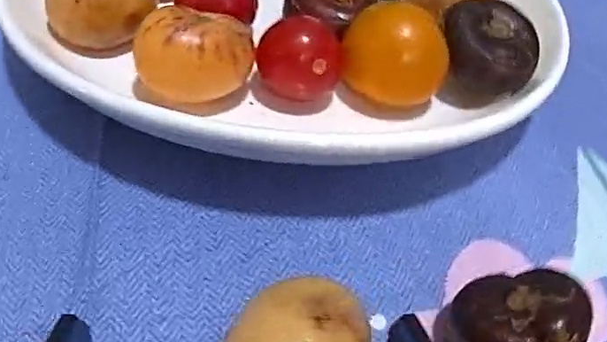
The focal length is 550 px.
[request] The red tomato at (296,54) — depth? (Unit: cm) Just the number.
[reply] 17.8
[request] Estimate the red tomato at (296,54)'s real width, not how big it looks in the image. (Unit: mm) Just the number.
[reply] 29
